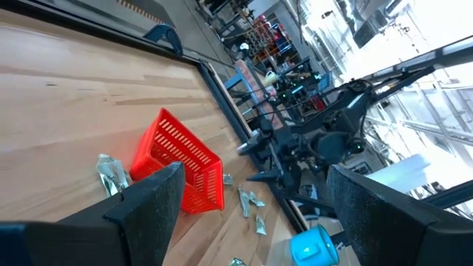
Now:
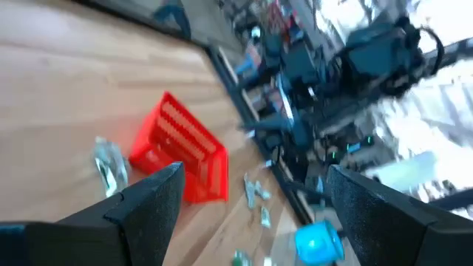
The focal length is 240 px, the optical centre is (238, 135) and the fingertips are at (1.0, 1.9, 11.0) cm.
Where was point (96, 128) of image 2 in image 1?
[98, 145]
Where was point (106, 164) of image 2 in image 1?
[109, 178]
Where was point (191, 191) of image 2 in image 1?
[188, 201]
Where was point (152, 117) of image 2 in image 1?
[150, 133]
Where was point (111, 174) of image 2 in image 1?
[114, 186]
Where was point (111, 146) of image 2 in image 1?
[113, 161]
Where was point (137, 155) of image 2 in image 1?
[137, 168]
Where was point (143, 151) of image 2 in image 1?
[142, 165]
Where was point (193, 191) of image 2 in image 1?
[190, 201]
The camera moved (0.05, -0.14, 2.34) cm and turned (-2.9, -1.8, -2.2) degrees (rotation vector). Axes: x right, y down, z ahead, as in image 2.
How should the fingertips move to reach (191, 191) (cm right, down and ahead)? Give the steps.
In image 1: (188, 201)
Lens distortion: small
With the camera's turn undone = (188, 201) rotated by (2.9, 1.8, 2.2) degrees = (194, 186)
Shift in y = 186 - 191 = -5 px, too small to triangulate
Estimated depth: about 33.1 cm
Right of the camera = (x - centre x) * depth / focal length = (191 - 238) * 33.1 / 240 = -6.5 cm
Down from the camera = (y - centre y) * depth / focal length = (191 - 135) * 33.1 / 240 = 7.7 cm
Offset = (right, down, depth) - fingertips = (-6.5, 7.7, 33.1) - (1.0, 1.9, 11.0) = (-7.5, 5.8, 22.1) cm
If I closed now, would that point be between the fingertips? no
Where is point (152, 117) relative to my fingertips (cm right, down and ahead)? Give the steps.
In image 1: (150, 133)
Lens distortion: small
With the camera's turn undone = (150, 133) rotated by (2.9, 1.8, 2.2) degrees = (159, 118)
Shift in x = 159 - 152 = 7 px, too small to triangulate
Estimated depth: about 30.8 cm
Right of the camera = (x - centre x) * depth / focal length = (152 - 238) * 30.8 / 240 = -11.0 cm
Down from the camera = (y - centre y) * depth / focal length = (117 - 135) * 30.8 / 240 = -2.3 cm
Offset = (right, down, depth) - fingertips = (-11.0, -2.3, 30.8) - (1.0, 1.9, 11.0) = (-12.0, -4.2, 19.8) cm
If I closed now, would that point be between the fingertips? no
